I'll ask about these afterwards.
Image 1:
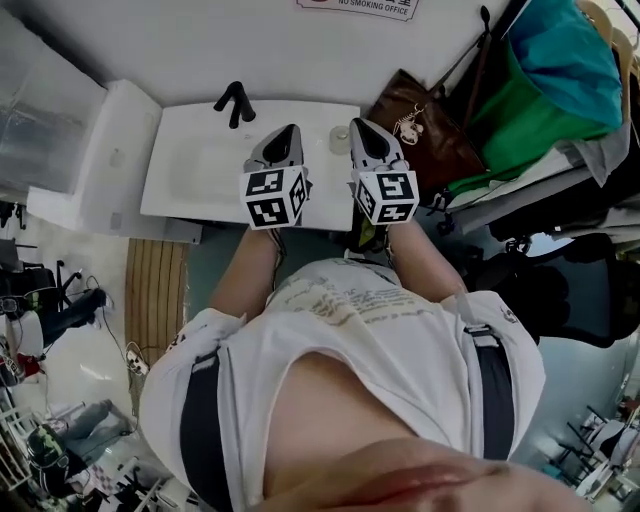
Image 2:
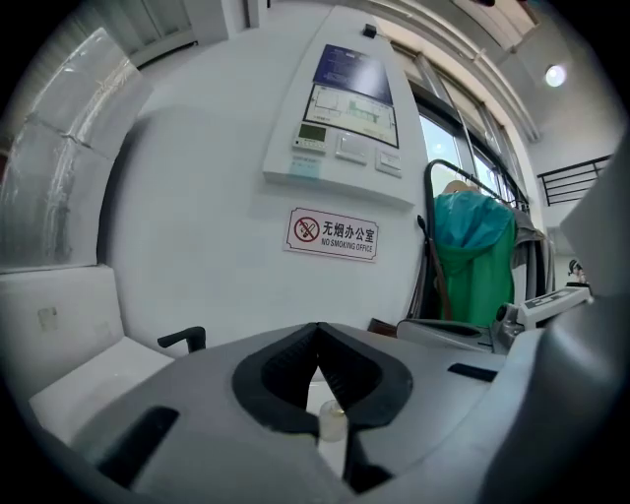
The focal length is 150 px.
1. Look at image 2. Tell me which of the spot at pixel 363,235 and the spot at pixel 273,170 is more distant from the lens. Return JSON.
{"estimate": "spot at pixel 363,235"}
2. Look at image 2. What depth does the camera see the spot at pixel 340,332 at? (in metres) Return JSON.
{"estimate_m": 0.093}
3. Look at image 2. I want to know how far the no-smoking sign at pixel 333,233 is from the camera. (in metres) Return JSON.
{"estimate_m": 0.384}
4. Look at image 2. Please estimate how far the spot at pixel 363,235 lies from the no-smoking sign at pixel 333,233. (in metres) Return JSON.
{"estimate_m": 0.087}
